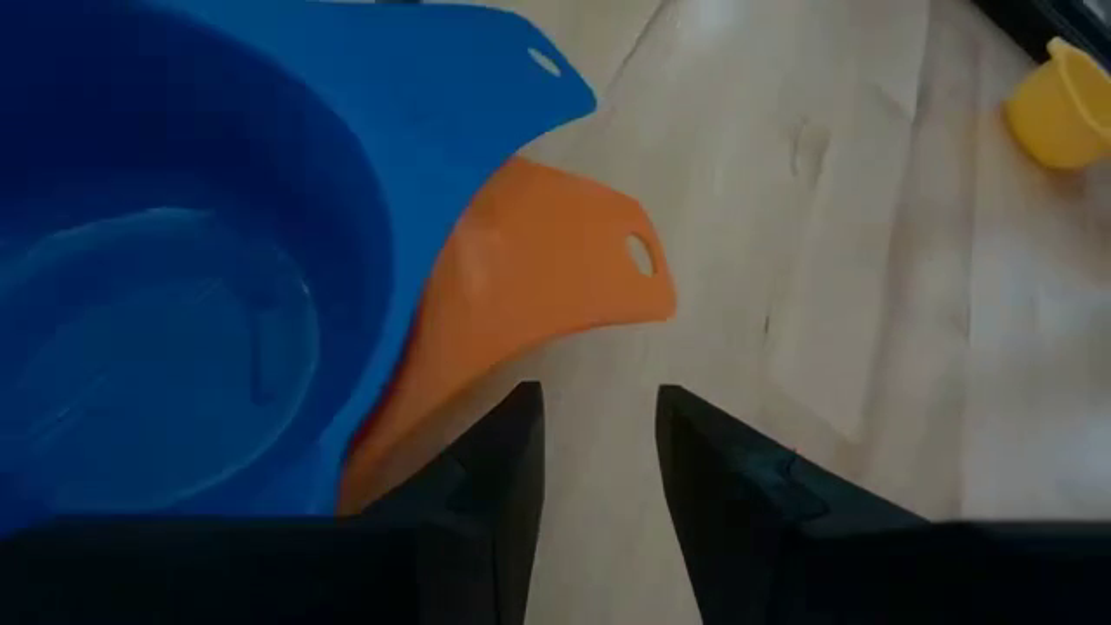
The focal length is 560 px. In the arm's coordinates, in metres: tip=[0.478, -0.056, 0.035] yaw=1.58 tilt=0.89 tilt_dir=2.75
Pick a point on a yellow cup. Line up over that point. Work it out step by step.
Yellow cup: pixel (1061, 106)
Going straight down, the gripper lands at: (534, 454)
Gap right in the image ≈ 0.285 m
Gap up in the image ≈ 0.203 m
Image right, in the arm's axes = (cos(yaw), sin(yaw)) = (cos(1.58), sin(1.58)) = (-0.009, 1.000)
Image up, in the arm's axes = (-sin(yaw), cos(yaw)) = (-1.000, -0.009)
Move = gap right · image right + gap up · image up = 0.285 · (-0.009, 1.000) + 0.203 · (-1.000, -0.009) = (-0.206, 0.283) m
Goal = tip + move = (0.478, -0.056) + (-0.206, 0.283) = (0.272, 0.227) m
Length of the move = √((-0.206)² + 0.283²) = 0.350 m
Lined up before moving (within 0.02 m)? 0.350 ≥ 0.02, so no
